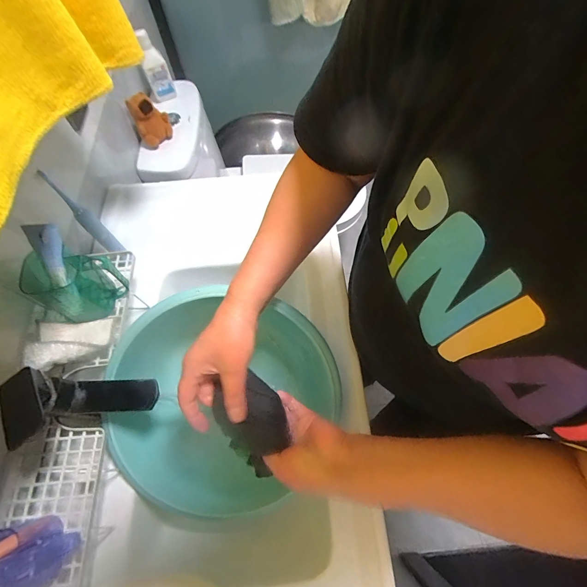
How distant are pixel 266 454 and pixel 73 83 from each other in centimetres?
43.6

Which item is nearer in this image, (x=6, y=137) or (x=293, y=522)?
(x=6, y=137)

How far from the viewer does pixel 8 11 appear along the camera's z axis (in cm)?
25.5

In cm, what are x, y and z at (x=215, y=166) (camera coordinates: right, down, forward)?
(-29.5, -48.1, 118.4)

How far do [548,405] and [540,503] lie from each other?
0.457 ft

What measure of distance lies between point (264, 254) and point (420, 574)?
100.0cm

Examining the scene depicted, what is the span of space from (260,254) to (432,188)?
19.5cm

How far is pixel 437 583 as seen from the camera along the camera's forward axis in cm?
78.2

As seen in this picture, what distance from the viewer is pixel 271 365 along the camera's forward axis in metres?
0.57

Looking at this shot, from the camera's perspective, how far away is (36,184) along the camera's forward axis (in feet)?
1.43

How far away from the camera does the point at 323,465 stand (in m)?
0.32

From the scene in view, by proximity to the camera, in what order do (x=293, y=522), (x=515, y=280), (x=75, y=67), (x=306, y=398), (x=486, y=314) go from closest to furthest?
1. (x=515, y=280)
2. (x=486, y=314)
3. (x=75, y=67)
4. (x=293, y=522)
5. (x=306, y=398)

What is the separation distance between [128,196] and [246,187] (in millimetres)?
262

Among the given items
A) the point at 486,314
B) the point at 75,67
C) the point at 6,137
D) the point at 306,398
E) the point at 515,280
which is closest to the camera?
the point at 515,280

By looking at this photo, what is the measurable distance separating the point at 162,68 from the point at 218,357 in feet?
2.76

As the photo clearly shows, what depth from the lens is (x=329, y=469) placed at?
0.32 meters

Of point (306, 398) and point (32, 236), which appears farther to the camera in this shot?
point (306, 398)

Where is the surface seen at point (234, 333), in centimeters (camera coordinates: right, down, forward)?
(-6.3, 4.3, 33.0)

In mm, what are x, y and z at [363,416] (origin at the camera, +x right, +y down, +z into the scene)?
(107, 188, 476)

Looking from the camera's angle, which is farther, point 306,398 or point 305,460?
point 306,398

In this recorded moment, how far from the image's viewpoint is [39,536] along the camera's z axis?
1.093 ft

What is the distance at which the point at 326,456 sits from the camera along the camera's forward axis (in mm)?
326

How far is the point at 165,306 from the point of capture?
42.9 centimetres
